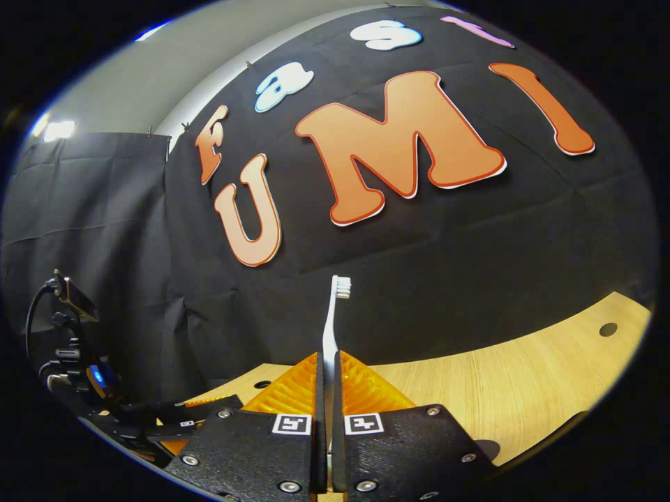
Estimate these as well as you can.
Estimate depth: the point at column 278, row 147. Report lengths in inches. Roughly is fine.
20
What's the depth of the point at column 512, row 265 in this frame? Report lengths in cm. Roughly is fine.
31
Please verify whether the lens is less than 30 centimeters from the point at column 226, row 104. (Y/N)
N.
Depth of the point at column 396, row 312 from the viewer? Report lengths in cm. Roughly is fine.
44
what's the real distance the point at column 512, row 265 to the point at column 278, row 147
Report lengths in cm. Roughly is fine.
62
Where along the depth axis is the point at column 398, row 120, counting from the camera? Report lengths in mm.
357
